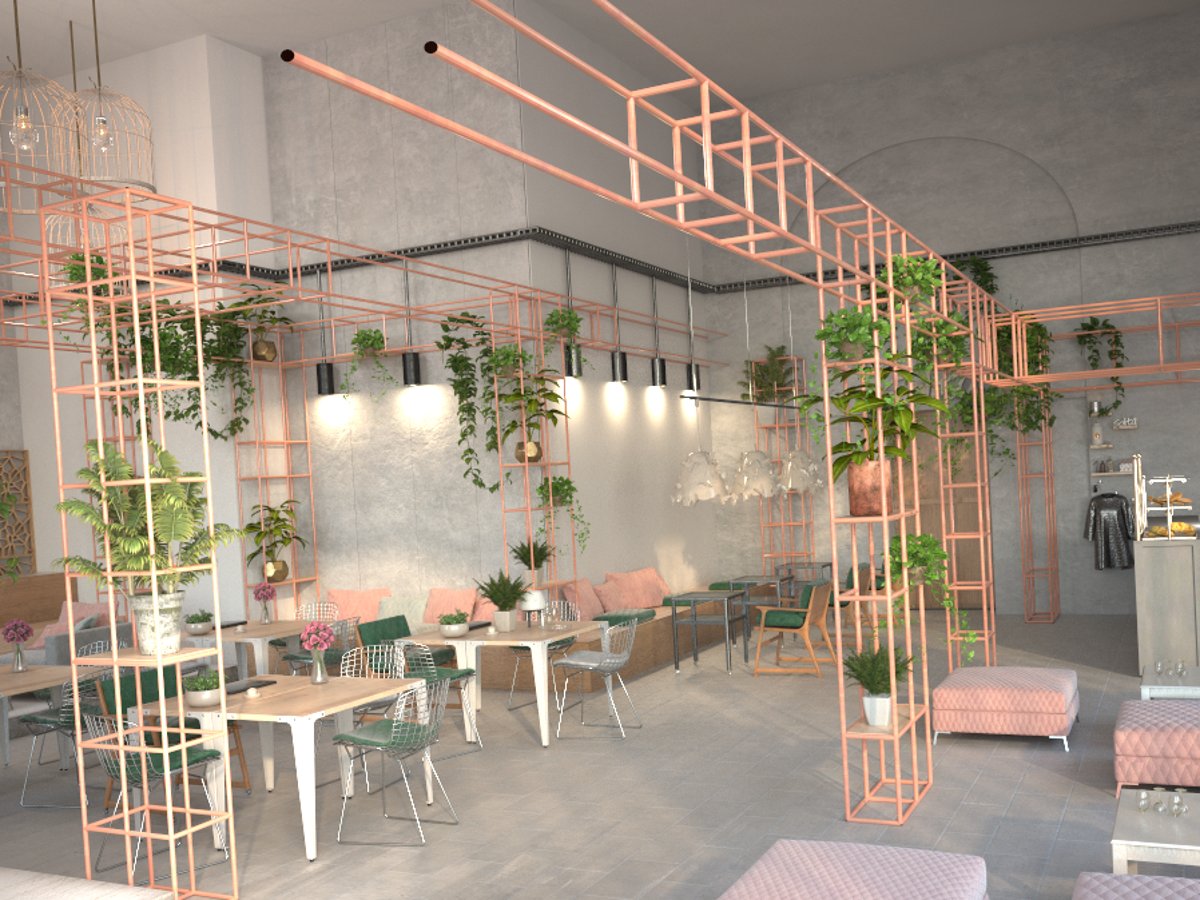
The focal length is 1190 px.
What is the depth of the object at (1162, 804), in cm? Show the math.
Edges: (1137, 803), (1187, 806)
True size ~ 22.5 cm
Size in the image = sqrt((1187 - 1137)**2 + (806 - 803)**2) = 50 px
Distance = focal length * true size / size in the image = 1190 * 22.5 / 50 = 535.5 cm
